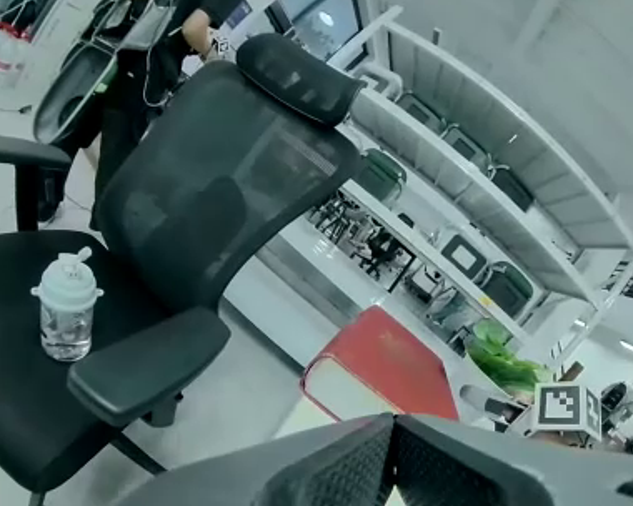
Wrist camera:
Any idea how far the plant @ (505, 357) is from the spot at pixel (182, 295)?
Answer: 62.7 centimeters
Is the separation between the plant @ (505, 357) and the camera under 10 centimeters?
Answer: nope
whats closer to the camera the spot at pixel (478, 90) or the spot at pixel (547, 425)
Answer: the spot at pixel (547, 425)
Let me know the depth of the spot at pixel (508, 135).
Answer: 108.2 centimeters
